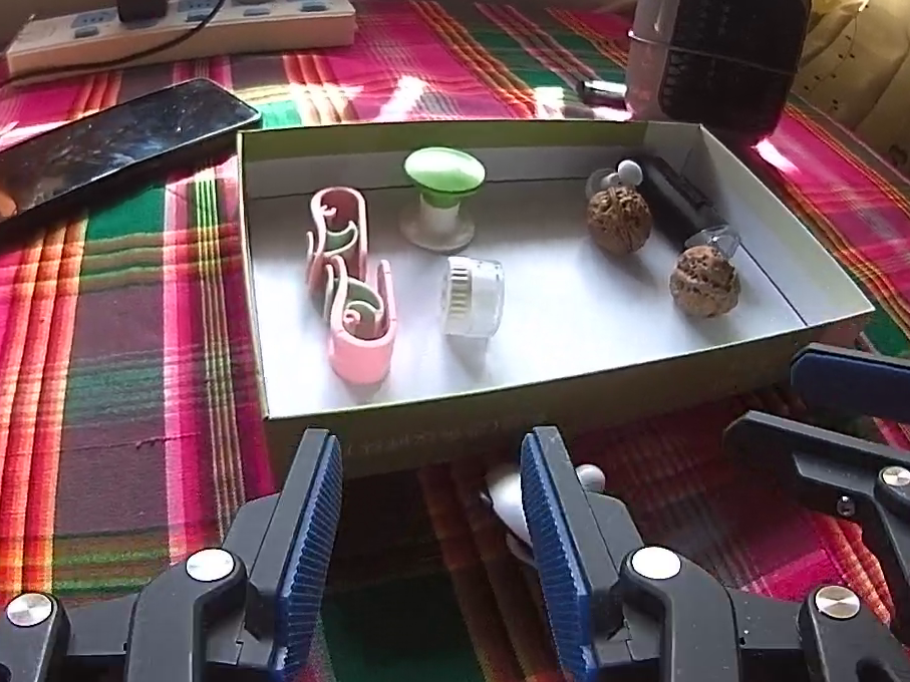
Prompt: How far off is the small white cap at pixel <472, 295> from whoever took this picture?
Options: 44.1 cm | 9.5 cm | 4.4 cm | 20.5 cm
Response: 20.5 cm

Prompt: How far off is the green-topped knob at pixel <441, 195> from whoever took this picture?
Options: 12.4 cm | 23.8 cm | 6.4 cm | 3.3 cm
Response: 23.8 cm

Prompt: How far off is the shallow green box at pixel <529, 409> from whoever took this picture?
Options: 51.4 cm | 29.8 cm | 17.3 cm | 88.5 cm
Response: 17.3 cm

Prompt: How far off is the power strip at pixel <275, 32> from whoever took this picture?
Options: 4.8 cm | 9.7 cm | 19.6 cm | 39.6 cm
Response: 39.6 cm

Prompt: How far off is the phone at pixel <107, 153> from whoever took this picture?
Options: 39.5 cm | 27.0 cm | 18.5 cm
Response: 27.0 cm

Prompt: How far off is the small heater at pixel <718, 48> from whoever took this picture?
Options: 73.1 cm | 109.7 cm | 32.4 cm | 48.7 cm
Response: 32.4 cm

